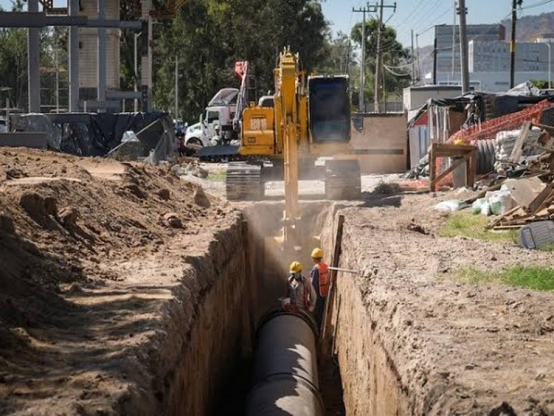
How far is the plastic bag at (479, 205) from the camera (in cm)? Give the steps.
Edge pixels: (483, 197), (472, 214)
Physical size ≈ 36.7 cm
Size in pixels = sqrt((483 - 472)^2 + (214 - 197)^2) = 20 px
Focal length ≈ 970 px
Depth = focal length * physical size / size in pixels = 970 * 36.7 / 20 = 1780.0 cm
